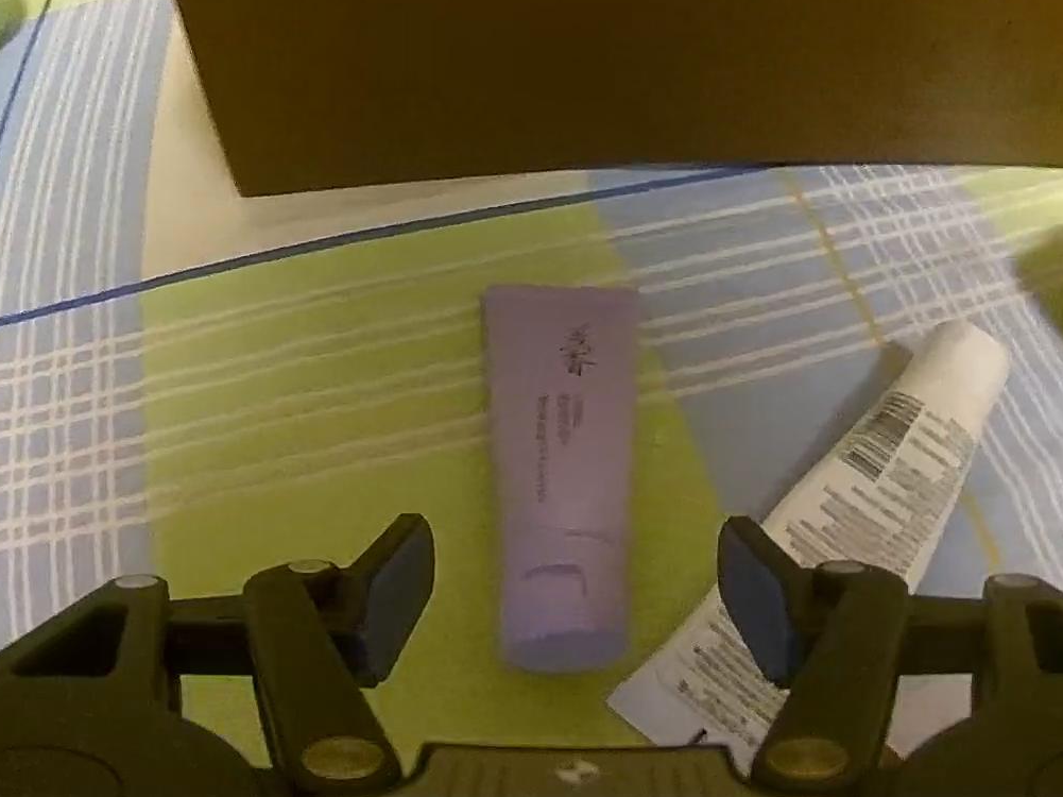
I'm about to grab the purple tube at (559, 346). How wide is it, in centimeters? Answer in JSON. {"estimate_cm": 3.1}
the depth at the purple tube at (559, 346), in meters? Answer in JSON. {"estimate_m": 0.199}
